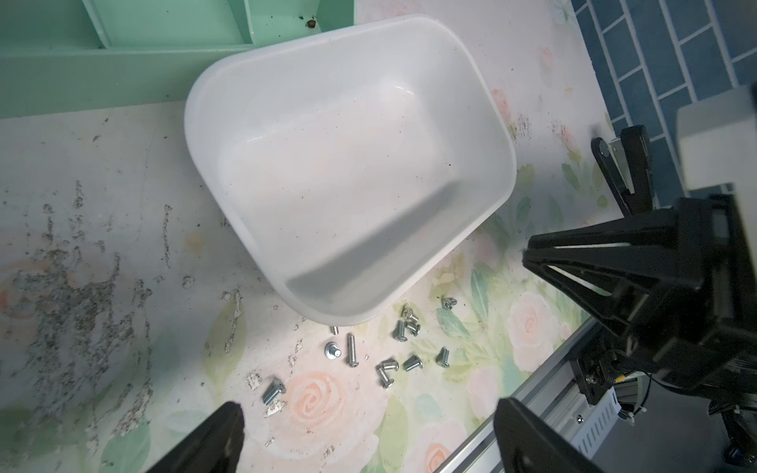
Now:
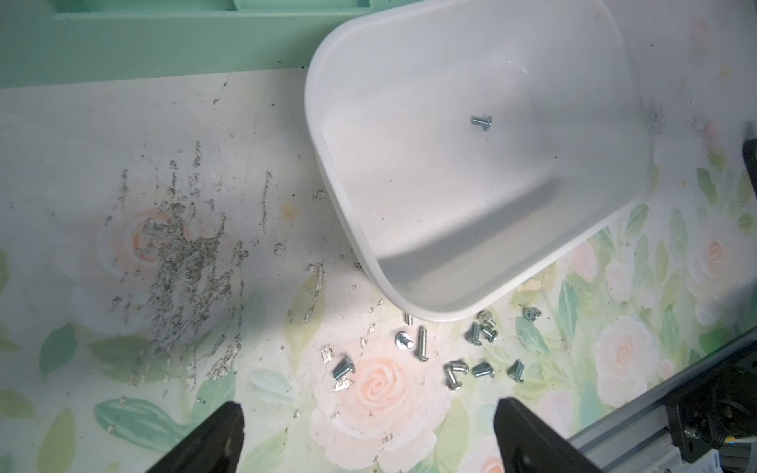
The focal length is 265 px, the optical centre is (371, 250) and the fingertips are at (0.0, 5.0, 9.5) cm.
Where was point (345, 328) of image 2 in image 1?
[271, 350]
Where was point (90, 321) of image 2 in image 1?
out of view
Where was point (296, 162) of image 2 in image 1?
[198, 192]
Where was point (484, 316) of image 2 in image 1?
[406, 313]
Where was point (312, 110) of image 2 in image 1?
[194, 142]
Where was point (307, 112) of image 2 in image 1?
[189, 144]
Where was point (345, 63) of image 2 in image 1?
[230, 96]
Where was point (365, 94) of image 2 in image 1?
[262, 121]
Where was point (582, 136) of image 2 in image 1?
[464, 145]
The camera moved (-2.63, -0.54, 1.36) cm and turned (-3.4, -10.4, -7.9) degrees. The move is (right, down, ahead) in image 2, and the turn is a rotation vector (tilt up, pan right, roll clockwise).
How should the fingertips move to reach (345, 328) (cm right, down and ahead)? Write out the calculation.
In image 1: (271, 350)
Lens distortion: small
With the camera's turn undone = (271, 350) rotated by (3.4, 10.4, 7.9) degrees = (314, 317)
Shift in x = 314 − 345 = -31 px
Pixels from centre = 314 − 371 = -57 px
Depth = (focal length × move right − pixels from centre × move ahead) / shift = (265 × (-2.63) − (-57) × 1.36) / (-31) = (-696.95 − (-77.52)) / (-31) = -619.43 / (-31) = 20.0 cm
Right of the camera ≈ -1.9 cm
Down from the camera ≈ 5.5 cm
From the fingertips = (right, down, depth) − fingertips = (-1.9, 5.5, 20.0) − (0.0, 5.0, 9.5) = (-1.9, 0.5, 10.5) cm
Between the fingers? no
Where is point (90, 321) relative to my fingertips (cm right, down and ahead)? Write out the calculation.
In image 1: out of view, so can't triangulate
Depth ≈ 15.4 cm
Right of the camera ≈ -16.4 cm
Down from the camera ≈ 3.8 cm
From the fingertips = (right, down, depth) − fingertips = (-16.4, 3.8, 15.4) − (0.0, 5.0, 9.5) = (-16.4, -1.2, 5.9) cm
Between the fingers? no
